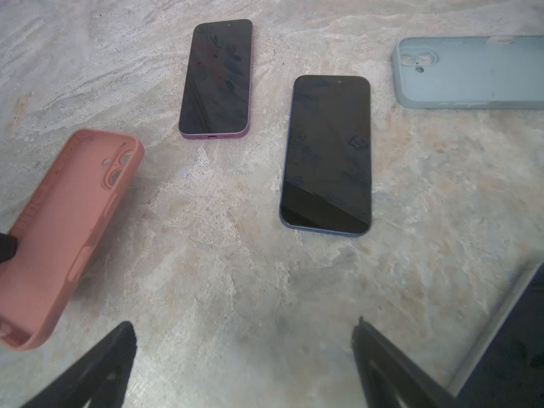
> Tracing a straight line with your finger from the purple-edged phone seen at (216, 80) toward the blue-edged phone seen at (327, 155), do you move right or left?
Right
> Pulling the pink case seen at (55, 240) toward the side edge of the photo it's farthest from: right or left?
Right
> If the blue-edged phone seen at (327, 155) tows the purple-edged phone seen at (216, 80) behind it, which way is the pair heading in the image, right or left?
Right
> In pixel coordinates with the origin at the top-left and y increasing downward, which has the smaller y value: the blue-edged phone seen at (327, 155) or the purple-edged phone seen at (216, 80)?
The purple-edged phone
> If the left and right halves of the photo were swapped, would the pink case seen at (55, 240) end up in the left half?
No
